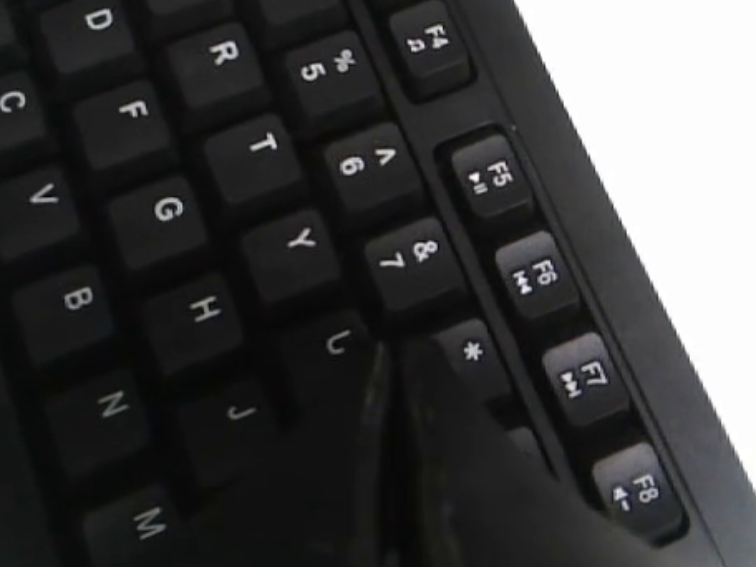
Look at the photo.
Prompt: In which direction and by how much should the end effector translate sideways to align with the keyboard at (191,136)?
Response: 3.5 centimeters to the left

Prompt: Along the gripper's forward direction, how far do the fingertips have left to the keyboard at (191,136)?
Response: 4.0 centimeters

Prompt: Please report the up or down distance, in the wrist camera image, between the gripper's pointing line and the keyboard at (191,136).
Response: 3.5 centimeters up

